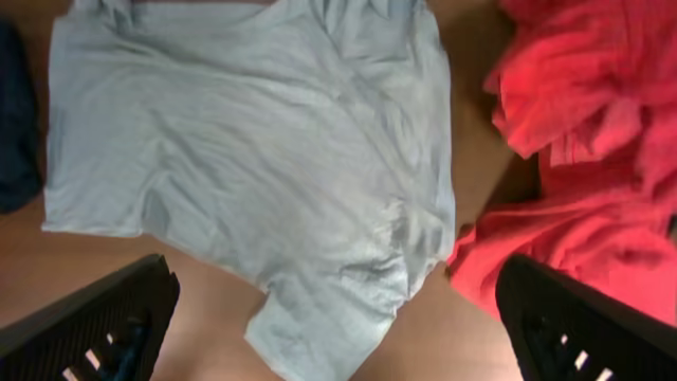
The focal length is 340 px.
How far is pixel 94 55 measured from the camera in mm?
566

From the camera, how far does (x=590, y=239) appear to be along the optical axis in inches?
13.77

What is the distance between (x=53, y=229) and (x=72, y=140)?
155mm

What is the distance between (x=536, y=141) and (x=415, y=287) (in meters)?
0.232

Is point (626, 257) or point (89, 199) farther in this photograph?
point (89, 199)

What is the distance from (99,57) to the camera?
1.849ft

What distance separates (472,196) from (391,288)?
0.162 metres

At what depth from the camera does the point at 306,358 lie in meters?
0.486

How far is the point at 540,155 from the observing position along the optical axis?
404mm

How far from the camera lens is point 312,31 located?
0.490 m

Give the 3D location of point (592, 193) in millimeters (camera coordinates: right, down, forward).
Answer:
(258, 4, 340)

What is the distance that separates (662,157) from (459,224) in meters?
0.208

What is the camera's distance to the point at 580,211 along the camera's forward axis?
351 millimetres

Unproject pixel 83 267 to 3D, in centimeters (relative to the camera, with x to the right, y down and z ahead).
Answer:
(-42.0, 13.0, 56.6)

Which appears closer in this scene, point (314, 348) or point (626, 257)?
point (626, 257)

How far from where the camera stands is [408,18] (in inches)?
18.24

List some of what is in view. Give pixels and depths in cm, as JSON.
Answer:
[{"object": "T-shirt", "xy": [264, 148], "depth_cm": 50.3}, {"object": "red shirt", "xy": [582, 126], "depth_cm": 34.4}]

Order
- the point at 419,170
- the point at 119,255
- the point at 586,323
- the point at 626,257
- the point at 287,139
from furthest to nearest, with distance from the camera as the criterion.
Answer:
the point at 119,255 > the point at 287,139 > the point at 419,170 > the point at 626,257 > the point at 586,323
